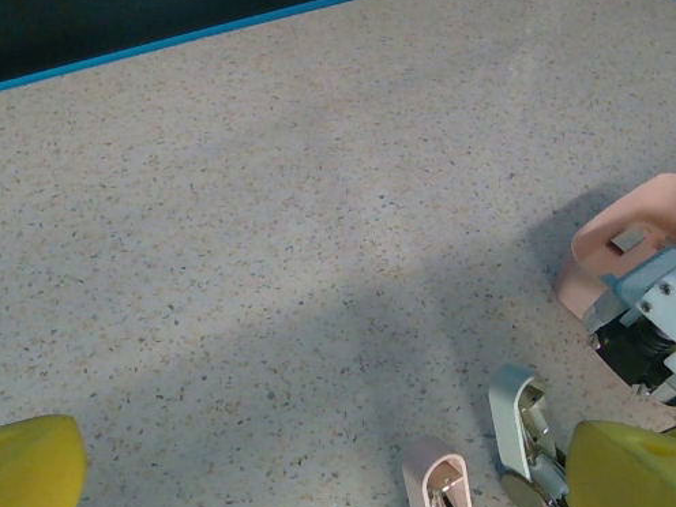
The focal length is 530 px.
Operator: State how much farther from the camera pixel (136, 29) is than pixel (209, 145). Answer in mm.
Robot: Approx. 90mm
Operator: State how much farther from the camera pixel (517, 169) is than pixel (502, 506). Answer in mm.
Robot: Approx. 156mm
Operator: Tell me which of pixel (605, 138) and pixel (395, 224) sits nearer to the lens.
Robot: Pixel (395, 224)
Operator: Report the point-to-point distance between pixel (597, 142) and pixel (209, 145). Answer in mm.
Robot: Approx. 324mm
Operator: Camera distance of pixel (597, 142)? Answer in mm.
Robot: Approx. 455mm
